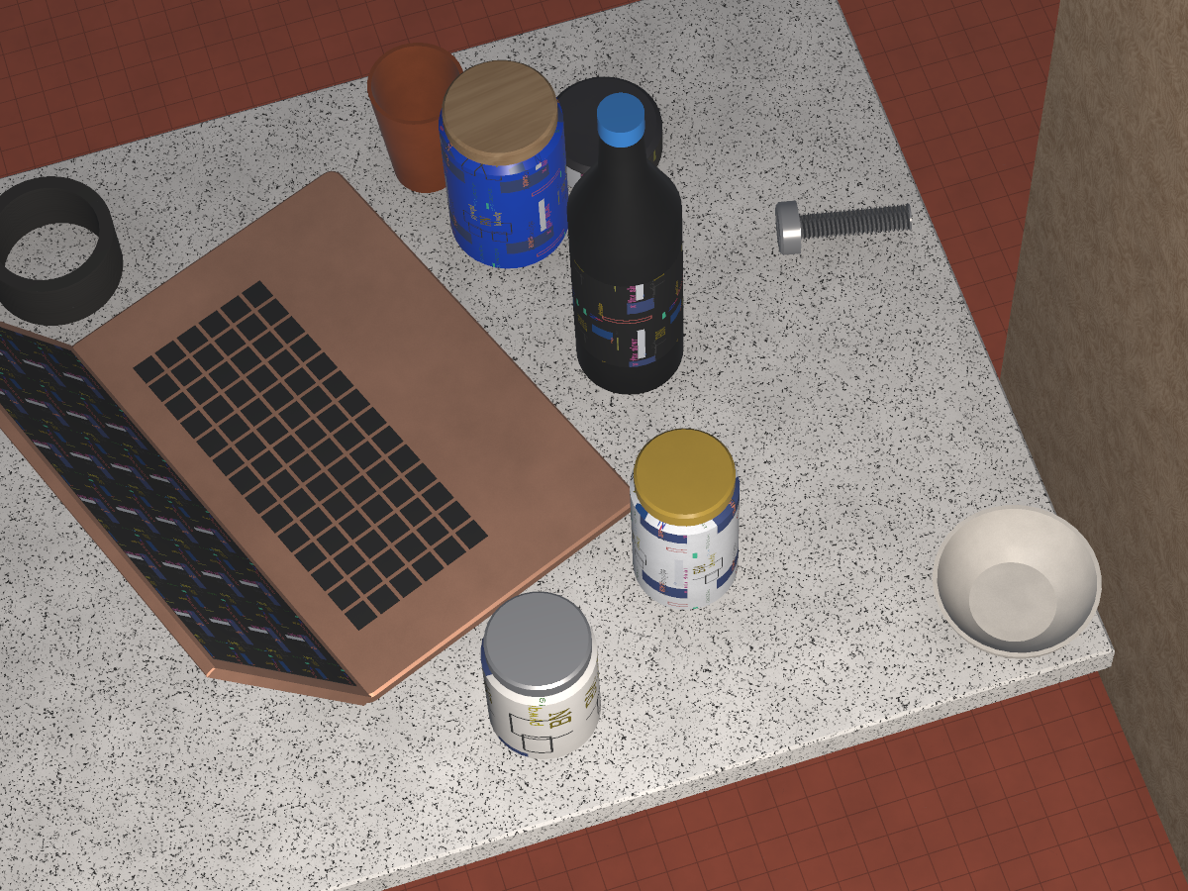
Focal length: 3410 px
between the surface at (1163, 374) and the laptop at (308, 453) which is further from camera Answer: surface at (1163, 374)
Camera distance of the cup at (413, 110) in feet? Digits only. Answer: 8.1
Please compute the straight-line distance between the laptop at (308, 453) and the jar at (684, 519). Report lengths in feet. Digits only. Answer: 1.0
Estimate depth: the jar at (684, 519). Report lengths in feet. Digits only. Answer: 7.2
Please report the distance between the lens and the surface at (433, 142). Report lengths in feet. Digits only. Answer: 7.9
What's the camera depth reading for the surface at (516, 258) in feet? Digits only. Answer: 7.9
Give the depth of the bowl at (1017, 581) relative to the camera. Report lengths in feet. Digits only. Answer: 7.6
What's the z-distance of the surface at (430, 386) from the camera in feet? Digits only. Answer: 7.8
